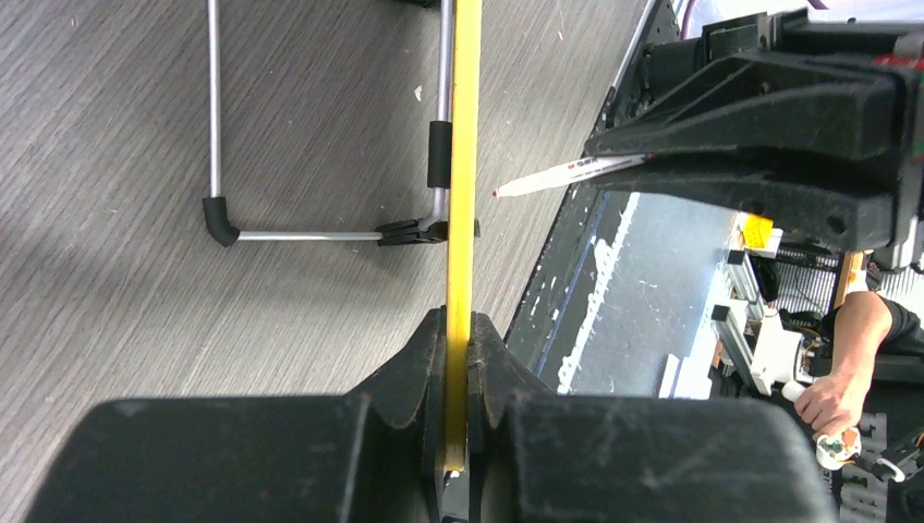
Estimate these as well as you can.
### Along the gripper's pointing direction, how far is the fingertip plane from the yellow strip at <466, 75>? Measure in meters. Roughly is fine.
around 0.02 meters

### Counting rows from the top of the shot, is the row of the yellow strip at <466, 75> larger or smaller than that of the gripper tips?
smaller

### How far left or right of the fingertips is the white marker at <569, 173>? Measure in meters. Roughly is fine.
0.06 meters right

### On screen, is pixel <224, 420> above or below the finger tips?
below

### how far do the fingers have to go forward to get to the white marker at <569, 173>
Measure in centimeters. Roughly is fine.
around 11 centimeters

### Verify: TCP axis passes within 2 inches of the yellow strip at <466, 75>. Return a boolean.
false

